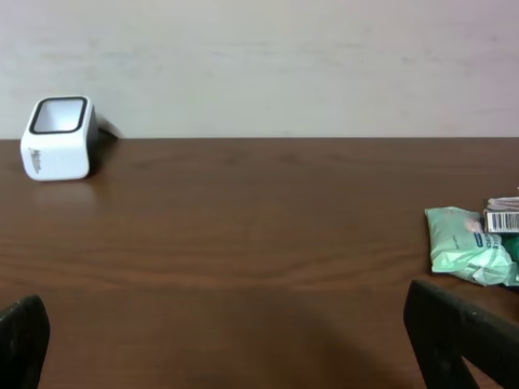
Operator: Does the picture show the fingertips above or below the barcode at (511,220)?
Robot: In the picture, the fingertips are below the barcode at (511,220).
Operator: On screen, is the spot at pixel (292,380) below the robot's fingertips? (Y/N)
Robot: Y.
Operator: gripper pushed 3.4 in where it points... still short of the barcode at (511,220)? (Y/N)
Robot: Y.
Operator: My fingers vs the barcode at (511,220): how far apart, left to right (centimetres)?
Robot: That's 27.3 cm right.
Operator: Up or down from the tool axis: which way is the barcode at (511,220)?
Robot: The gripper should go down.
